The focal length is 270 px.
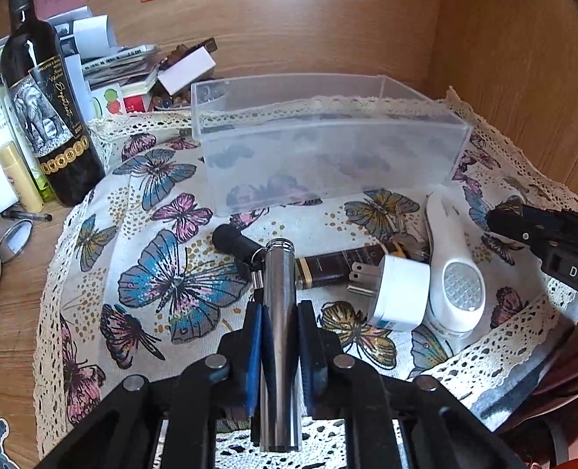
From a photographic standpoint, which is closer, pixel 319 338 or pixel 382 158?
pixel 319 338

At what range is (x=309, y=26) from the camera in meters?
0.338

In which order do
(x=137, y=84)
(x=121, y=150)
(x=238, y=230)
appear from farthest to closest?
(x=121, y=150)
(x=137, y=84)
(x=238, y=230)

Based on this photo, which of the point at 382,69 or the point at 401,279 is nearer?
the point at 401,279

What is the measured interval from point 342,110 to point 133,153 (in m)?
0.301

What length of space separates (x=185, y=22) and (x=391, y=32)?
353mm

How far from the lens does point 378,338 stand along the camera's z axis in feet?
0.481

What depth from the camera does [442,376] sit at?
12.5 centimetres

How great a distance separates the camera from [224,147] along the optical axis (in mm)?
165

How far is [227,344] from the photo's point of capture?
3.32 inches

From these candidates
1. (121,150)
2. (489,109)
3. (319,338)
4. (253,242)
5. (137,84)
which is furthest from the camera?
(489,109)

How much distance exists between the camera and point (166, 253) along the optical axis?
0.595ft

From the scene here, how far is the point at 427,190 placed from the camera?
0.255 m

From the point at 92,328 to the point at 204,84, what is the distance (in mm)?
264

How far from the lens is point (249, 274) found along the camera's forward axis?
17.0 centimetres

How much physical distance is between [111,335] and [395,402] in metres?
0.156

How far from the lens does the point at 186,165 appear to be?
0.257 meters

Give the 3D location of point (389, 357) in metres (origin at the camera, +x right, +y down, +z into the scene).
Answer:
(0.059, 0.071, 0.138)

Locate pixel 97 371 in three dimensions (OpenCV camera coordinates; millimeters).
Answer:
(-113, 80, 114)

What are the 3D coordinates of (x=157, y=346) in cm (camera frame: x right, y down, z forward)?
(-7.7, 6.5, 13.5)

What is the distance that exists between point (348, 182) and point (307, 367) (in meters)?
0.180

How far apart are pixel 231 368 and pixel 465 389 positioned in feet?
0.470
